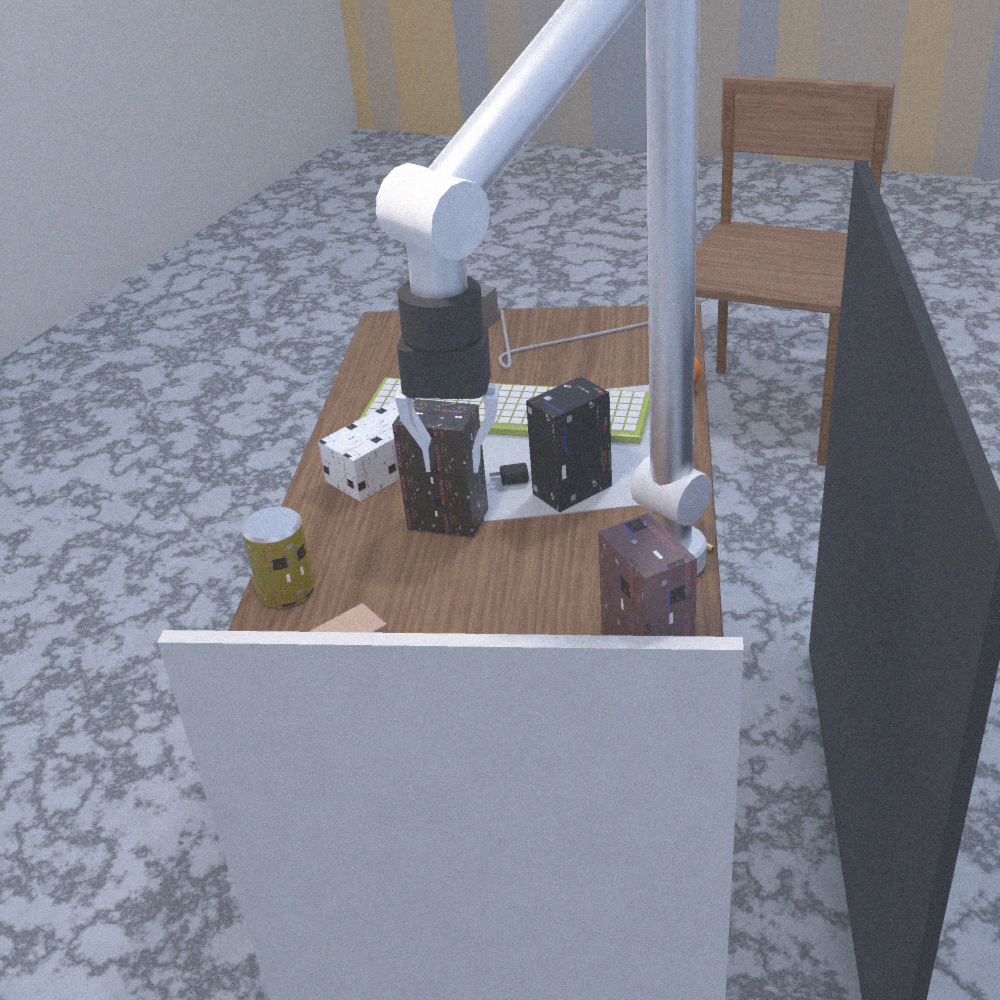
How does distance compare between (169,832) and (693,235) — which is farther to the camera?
(169,832)

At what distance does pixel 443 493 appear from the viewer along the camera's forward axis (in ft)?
5.22

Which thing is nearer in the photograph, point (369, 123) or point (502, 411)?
point (502, 411)

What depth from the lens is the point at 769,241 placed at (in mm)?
3177

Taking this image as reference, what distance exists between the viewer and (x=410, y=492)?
63.30 inches

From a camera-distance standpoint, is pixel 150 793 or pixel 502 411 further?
pixel 150 793

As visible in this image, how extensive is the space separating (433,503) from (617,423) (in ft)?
1.13

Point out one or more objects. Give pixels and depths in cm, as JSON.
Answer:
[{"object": "charger", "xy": [511, 474], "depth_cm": 170.0}]

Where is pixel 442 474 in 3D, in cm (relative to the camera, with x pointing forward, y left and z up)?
(157.5, 7.4, 3.3)

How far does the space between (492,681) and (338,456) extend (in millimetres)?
518

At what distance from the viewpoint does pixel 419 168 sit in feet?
3.42

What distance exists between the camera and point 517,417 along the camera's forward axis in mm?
1834

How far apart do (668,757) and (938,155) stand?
3940mm

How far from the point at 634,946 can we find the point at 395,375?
961 millimetres

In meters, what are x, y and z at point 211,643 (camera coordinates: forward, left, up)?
(1.313, 0.311, -0.154)

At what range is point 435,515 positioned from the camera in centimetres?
161.8

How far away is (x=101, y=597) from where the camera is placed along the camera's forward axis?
290.6 centimetres

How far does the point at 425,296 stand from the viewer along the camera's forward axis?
106.7 cm
